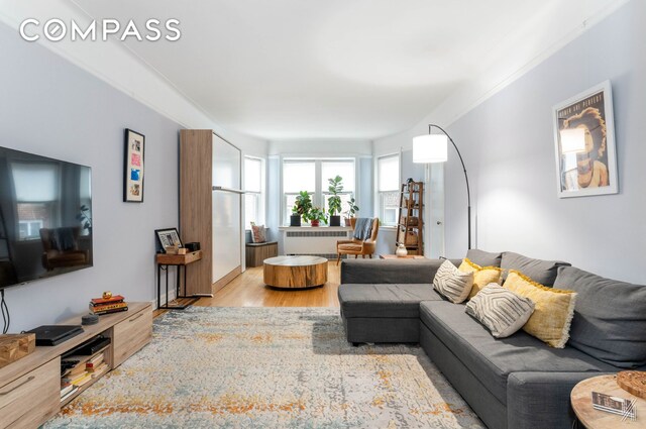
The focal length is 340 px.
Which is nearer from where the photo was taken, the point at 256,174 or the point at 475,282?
the point at 475,282

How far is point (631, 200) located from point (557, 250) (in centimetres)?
71

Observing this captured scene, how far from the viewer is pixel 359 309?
2.80 meters

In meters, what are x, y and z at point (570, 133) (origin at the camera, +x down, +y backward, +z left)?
(-0.55, -2.30, -1.68)

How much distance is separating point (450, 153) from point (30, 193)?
4.29m

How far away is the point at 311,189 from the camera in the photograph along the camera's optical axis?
7.53 m

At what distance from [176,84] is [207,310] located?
8.98ft

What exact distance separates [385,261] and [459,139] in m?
1.91

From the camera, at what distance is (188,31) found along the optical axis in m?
2.94

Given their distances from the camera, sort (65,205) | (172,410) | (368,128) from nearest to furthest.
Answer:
(172,410) → (65,205) → (368,128)

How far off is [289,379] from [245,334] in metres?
0.96

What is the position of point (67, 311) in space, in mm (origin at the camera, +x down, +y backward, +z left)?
(730, -2557, 1928)

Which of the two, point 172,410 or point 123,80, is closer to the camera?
point 172,410

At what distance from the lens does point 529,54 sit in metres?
2.80

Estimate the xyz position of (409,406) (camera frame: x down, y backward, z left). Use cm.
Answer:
(111, -197, -50)

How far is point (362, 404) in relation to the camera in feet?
6.54

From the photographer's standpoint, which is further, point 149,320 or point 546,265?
point 149,320

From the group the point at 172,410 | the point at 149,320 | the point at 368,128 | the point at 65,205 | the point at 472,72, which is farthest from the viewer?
the point at 368,128

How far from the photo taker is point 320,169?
7.48 m

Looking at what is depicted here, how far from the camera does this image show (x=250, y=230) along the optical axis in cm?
700

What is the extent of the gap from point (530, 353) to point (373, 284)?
1.78m

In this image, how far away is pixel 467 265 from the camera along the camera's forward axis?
2924mm

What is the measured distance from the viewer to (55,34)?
2.46m
